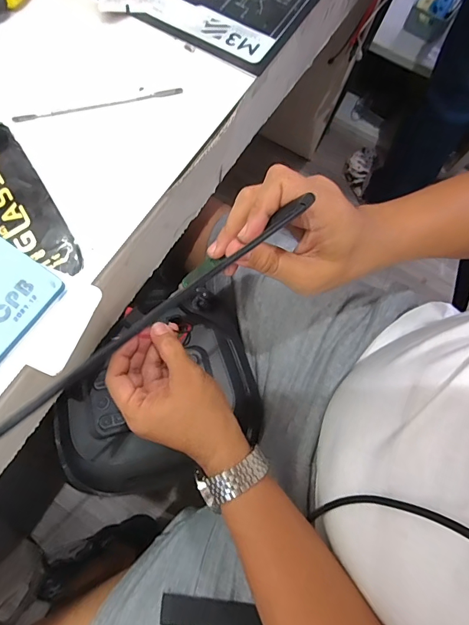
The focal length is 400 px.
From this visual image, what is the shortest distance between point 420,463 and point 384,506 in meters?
0.040

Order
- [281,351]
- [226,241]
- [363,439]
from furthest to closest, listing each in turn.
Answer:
[281,351] → [363,439] → [226,241]

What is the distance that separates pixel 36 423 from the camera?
0.381 metres

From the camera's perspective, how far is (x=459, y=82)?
2.618 feet

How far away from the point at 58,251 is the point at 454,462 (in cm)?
32.7

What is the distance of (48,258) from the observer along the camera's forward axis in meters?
0.311

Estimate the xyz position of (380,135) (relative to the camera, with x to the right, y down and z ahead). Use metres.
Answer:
(0.479, -0.591, 1.320)

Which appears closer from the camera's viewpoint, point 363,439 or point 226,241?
point 226,241

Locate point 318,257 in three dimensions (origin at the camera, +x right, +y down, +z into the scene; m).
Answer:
(0.060, -0.041, 0.295)

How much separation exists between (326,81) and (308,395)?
0.882 metres

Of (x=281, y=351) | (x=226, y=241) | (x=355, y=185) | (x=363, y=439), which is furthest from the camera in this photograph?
(x=355, y=185)

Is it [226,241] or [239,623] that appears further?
[239,623]

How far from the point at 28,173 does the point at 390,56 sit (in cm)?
116.9

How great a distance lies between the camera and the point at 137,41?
391 mm

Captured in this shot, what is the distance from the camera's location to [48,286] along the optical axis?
0.297m

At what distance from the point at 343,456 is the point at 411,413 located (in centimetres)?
6.8

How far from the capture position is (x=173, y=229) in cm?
42.2

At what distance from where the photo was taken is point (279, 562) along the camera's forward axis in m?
0.324

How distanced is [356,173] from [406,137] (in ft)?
0.931

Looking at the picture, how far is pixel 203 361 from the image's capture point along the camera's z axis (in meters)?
0.470

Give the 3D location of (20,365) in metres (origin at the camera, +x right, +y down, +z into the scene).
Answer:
(-0.157, 0.038, 0.284)

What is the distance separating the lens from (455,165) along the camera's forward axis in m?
1.274

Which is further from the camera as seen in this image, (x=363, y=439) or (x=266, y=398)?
(x=266, y=398)
